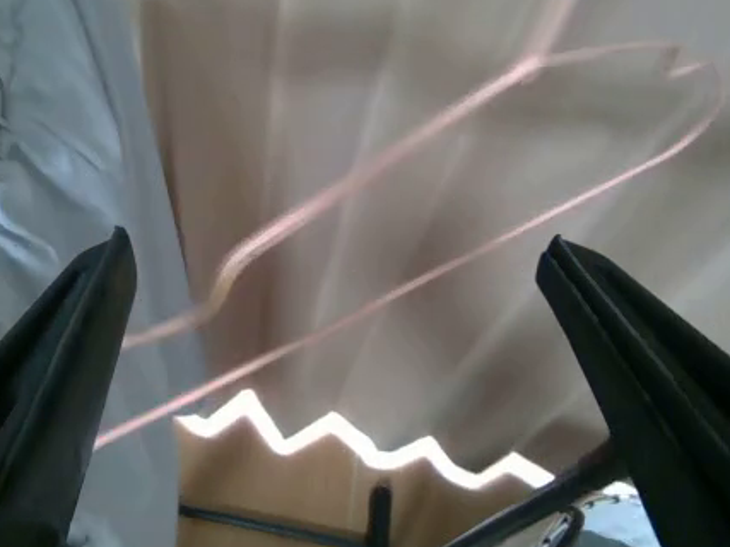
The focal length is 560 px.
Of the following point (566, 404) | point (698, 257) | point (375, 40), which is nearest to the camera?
point (375, 40)

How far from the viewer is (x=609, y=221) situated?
0.54 m

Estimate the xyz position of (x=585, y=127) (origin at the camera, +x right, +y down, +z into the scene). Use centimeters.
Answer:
(16.9, -11.3, 45.0)

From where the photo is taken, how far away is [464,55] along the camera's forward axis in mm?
396

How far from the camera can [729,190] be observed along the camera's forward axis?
1.676 feet

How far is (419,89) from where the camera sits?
419mm

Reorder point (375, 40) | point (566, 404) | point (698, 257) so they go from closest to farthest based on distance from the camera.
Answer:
point (375, 40), point (698, 257), point (566, 404)

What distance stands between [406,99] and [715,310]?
18.18 inches

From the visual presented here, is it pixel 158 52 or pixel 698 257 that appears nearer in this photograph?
pixel 158 52

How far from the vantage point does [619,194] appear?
51.3cm

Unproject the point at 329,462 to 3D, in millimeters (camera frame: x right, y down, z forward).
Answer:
(-69, 354, 1036)

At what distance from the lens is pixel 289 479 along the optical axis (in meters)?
1.00

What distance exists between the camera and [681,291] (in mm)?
630

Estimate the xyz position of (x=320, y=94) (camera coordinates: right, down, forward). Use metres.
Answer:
(-0.034, -0.135, 0.419)

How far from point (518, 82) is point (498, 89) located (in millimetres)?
14

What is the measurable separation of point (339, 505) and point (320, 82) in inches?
32.10

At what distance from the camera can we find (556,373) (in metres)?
0.79

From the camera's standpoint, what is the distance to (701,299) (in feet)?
2.12

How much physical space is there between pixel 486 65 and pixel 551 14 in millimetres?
50

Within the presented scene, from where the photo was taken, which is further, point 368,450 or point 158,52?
point 368,450

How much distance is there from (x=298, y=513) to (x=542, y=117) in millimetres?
803

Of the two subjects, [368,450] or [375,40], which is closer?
[375,40]

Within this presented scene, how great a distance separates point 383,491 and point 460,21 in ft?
2.85
